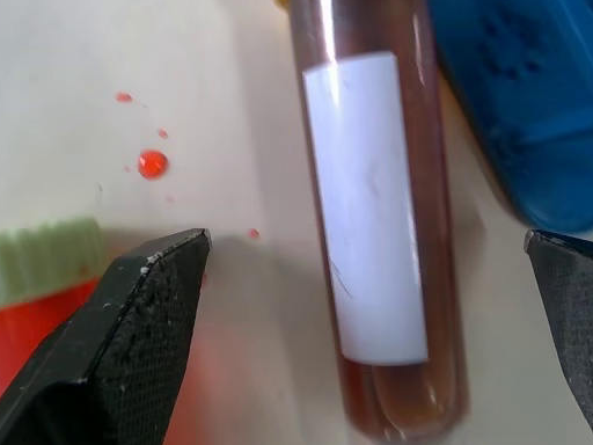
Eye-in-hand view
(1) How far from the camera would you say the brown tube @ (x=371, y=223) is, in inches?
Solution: 3.4 inches
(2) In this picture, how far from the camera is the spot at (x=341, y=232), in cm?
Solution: 8.9 centimetres
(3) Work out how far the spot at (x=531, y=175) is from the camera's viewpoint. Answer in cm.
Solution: 10.6 centimetres
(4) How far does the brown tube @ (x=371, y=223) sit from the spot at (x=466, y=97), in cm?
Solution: 4.4 centimetres
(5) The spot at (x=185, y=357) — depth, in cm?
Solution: 8.7 centimetres
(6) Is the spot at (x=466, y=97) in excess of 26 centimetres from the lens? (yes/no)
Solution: no
